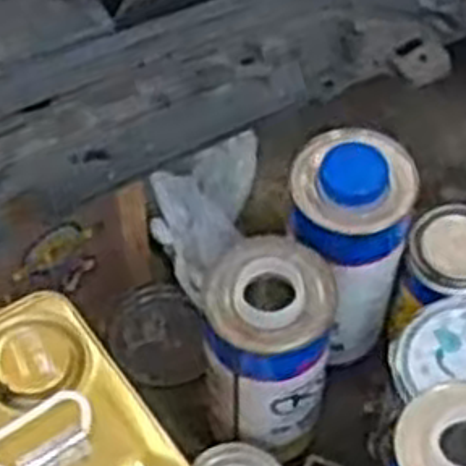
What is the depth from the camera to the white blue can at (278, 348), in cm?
75.4
